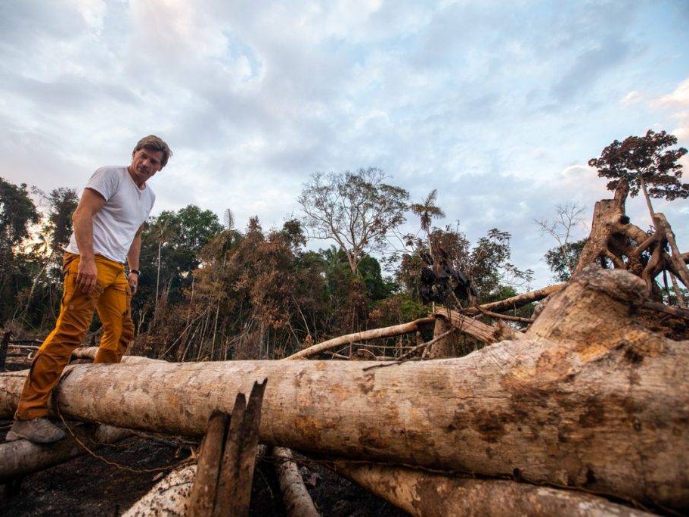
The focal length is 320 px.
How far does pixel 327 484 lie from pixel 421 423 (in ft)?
5.90

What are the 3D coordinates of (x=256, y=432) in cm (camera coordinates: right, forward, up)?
(-30, 107, -59)

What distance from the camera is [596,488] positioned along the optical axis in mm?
1047

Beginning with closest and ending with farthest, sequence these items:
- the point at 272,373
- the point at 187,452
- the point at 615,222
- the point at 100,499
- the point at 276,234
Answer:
1. the point at 272,373
2. the point at 100,499
3. the point at 187,452
4. the point at 615,222
5. the point at 276,234

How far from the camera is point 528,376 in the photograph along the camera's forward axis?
46.9 inches

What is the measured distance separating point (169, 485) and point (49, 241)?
2604 centimetres

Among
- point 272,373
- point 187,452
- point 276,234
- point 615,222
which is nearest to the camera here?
point 272,373

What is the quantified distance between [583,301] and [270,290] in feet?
41.6

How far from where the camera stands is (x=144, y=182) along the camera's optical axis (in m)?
2.55

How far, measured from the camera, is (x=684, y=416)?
3.23 ft

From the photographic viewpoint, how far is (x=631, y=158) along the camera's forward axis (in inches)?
556

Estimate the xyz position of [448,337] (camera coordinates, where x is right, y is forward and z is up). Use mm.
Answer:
(1016, 3254, -790)

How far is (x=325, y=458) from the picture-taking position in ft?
5.13

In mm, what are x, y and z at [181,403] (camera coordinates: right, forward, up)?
(-899, 1724, -799)

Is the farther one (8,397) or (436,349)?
(436,349)

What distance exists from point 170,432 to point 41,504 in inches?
45.0

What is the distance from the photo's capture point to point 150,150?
2.44 metres

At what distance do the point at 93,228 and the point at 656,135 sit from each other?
19042 millimetres

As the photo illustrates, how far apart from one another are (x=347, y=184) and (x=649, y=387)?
19996mm

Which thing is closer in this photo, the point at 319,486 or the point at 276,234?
the point at 319,486

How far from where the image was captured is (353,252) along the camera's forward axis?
1954 cm

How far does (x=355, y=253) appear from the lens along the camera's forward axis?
1926cm

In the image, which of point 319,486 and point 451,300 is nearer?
point 319,486
